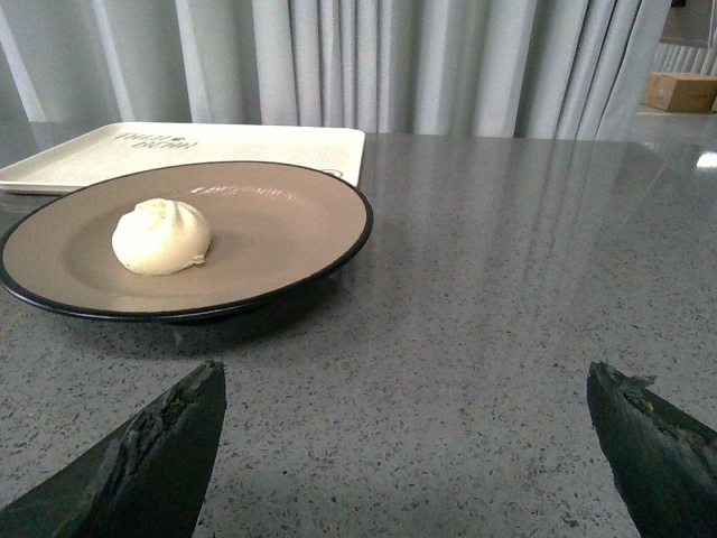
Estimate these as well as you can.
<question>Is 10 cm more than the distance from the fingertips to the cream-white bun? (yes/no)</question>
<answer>No.</answer>
